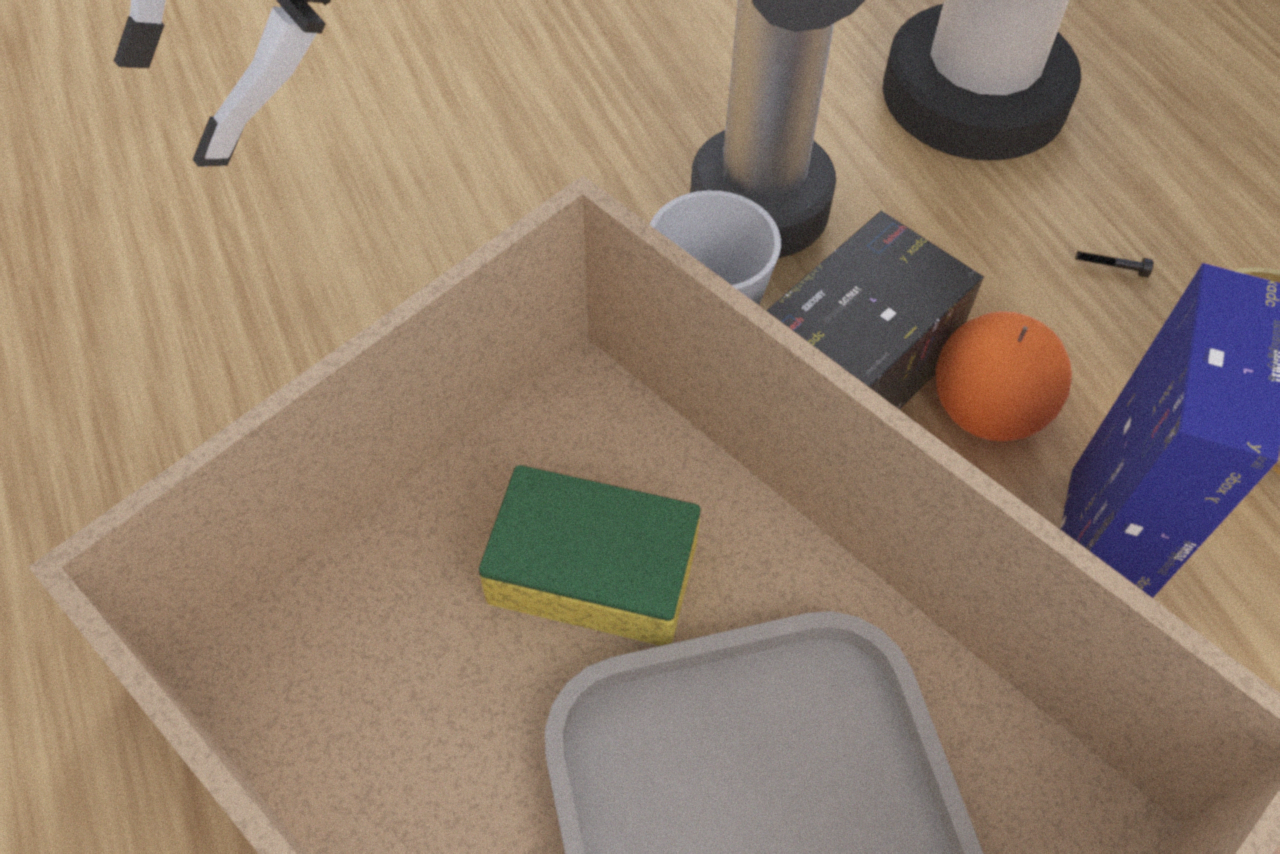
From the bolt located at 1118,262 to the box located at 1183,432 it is 0.29 meters.
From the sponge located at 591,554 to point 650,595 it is 0.03 meters.
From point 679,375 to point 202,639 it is 0.27 meters.
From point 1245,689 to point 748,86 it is 0.37 meters.
